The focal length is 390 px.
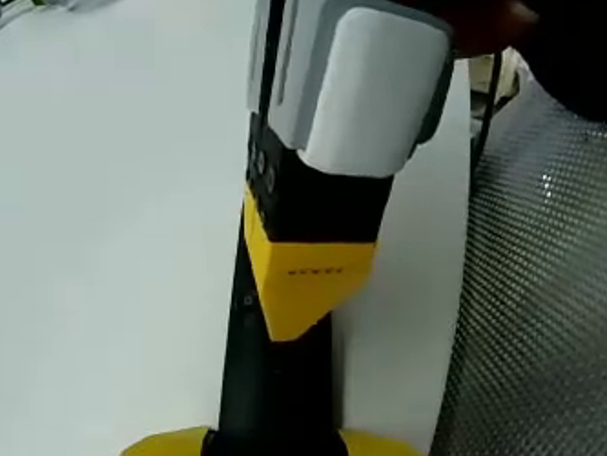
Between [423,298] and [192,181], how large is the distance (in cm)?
12.7

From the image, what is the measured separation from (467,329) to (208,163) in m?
0.155

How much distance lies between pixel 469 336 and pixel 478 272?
0.109 ft

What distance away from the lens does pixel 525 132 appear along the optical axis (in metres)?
0.186

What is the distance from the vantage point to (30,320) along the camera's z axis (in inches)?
5.50

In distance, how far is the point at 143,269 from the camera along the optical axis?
0.160 metres

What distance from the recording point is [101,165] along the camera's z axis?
7.93 inches

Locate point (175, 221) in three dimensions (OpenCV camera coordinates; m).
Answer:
(-0.061, -0.003, 0.178)

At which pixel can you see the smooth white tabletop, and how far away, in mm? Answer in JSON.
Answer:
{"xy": [20, 261], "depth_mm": 158}

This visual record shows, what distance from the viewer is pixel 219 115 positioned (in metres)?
0.231

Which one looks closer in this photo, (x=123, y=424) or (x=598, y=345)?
(x=598, y=345)

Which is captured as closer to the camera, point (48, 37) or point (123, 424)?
point (123, 424)

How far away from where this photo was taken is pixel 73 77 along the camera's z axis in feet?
0.890

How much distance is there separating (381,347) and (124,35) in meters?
0.362

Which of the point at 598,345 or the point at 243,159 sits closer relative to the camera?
the point at 598,345

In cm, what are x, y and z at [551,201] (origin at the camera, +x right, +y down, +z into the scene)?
(11.4, -1.3, 15.1)

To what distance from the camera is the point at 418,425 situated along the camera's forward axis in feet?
0.407

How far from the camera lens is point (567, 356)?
0.356 ft
